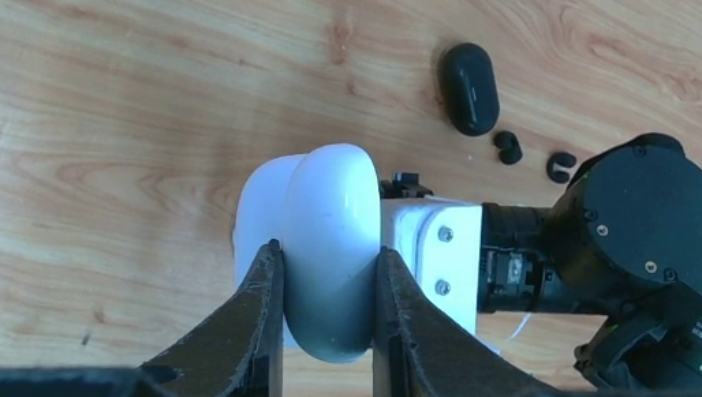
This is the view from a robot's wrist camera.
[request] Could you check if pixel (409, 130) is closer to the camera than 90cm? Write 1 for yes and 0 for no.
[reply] 1
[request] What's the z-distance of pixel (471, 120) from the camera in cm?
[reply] 41.9
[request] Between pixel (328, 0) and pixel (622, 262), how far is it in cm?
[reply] 24.0
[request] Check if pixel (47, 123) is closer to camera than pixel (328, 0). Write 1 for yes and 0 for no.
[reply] 1
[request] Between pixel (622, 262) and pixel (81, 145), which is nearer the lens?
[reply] pixel (622, 262)
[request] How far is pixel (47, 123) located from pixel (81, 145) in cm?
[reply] 2.0
